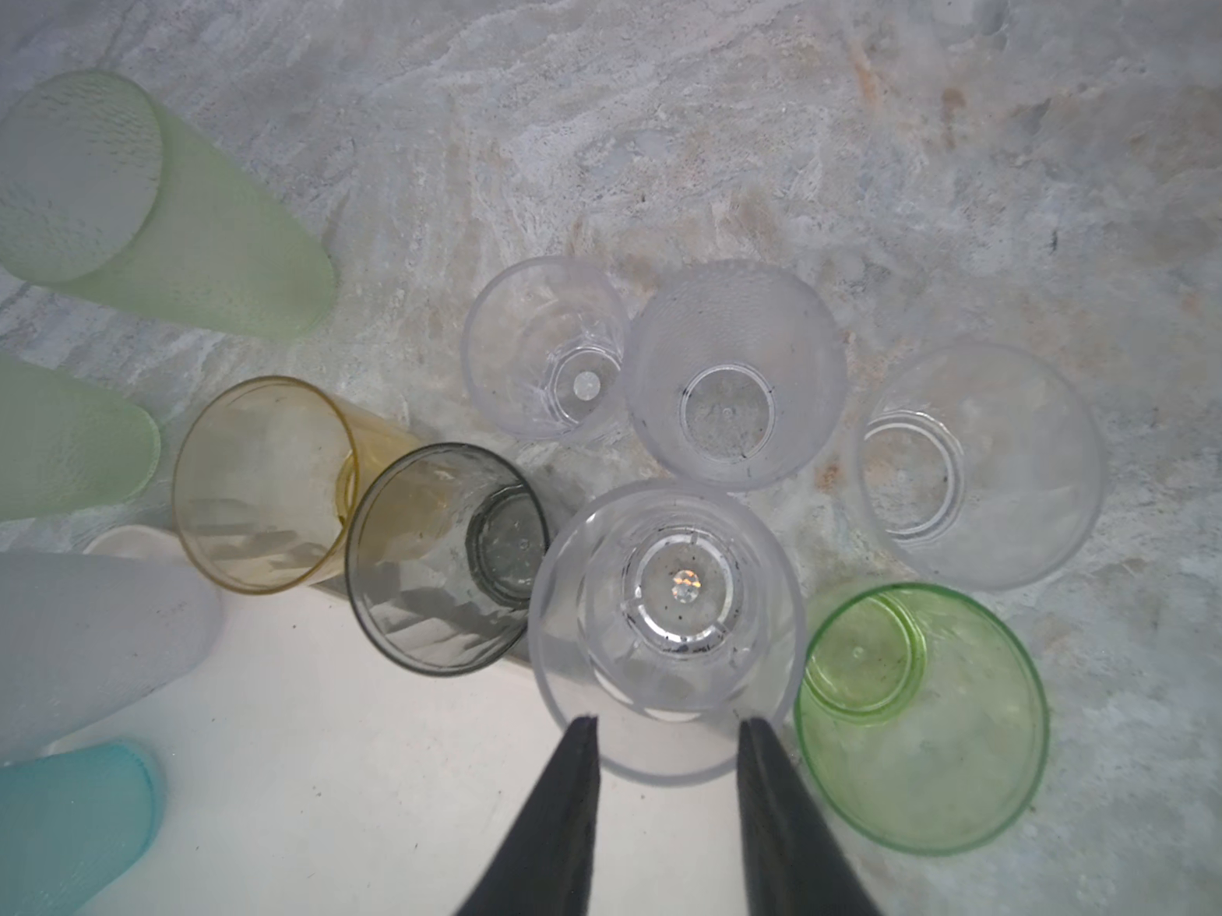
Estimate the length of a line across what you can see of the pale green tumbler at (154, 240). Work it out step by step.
True size ≈ 6.9 cm
Opposite edges: (134, 311), (189, 125)
Size in the image = √((189 - 134)² + (311 - 125)²) = 194 px
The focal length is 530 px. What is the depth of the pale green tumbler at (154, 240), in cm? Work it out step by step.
Distance = focal length × true size / size in the image = 530 × 6.9 / 194 = 18.9 cm
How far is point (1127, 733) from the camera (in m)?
0.221
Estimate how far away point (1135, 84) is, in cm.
24.9
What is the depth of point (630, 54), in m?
0.280
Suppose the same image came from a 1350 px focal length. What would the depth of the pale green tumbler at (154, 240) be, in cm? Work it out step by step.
Distance = focal length × true size / size in the image = 1350 × 6.9 / 194 = 48.0 cm
